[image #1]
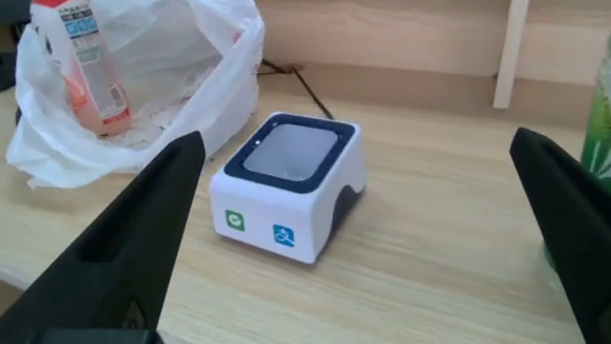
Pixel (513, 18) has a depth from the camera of 0.43 m.
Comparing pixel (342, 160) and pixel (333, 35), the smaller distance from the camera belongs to pixel (342, 160).
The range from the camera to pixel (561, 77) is 0.52 m.
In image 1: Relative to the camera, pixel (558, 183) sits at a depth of 0.10 m.
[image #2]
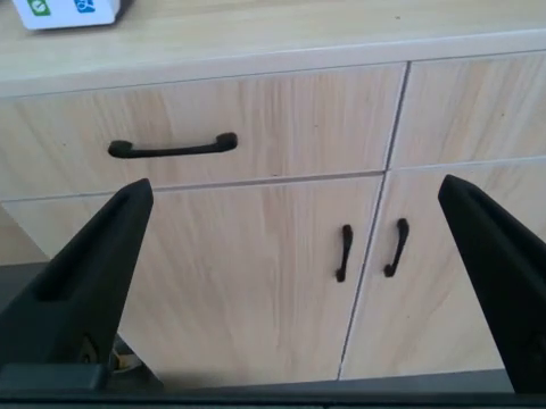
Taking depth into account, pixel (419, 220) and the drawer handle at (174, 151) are 0.38 m apart.
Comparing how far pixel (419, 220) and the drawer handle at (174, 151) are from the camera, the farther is pixel (419, 220).
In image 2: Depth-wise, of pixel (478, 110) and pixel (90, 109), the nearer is pixel (90, 109).
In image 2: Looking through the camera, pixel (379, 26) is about 0.36 m away.
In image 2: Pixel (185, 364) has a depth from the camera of 0.95 m.
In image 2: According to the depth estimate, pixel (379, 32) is 0.35 m from the camera.
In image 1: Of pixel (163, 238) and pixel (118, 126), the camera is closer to pixel (163, 238).
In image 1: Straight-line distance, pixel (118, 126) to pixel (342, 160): 0.35 m.
